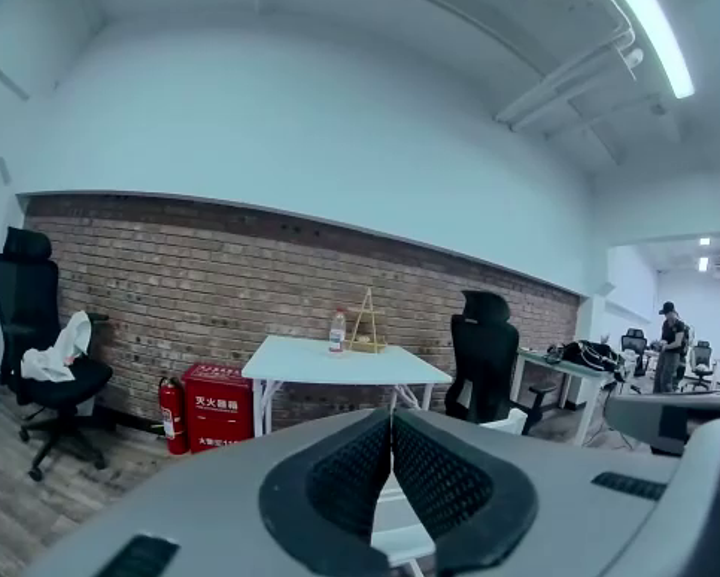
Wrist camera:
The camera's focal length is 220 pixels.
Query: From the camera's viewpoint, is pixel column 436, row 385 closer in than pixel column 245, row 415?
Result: No.
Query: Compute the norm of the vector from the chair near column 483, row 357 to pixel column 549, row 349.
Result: Somewhere around 118.4 centimetres.
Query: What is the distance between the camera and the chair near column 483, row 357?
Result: Roughly 106.6 centimetres.
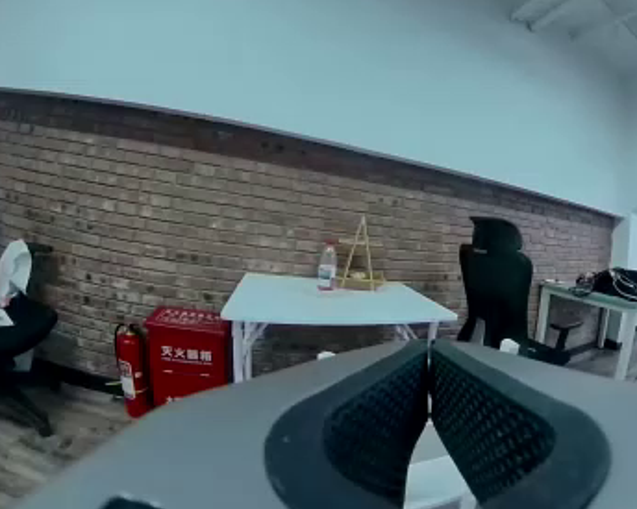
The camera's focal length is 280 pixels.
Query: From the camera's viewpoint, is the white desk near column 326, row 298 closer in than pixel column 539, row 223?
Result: Yes.
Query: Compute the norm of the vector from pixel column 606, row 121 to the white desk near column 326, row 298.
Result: Somewhere around 292.8 centimetres.
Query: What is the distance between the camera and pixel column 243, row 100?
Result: Roughly 121.3 centimetres.
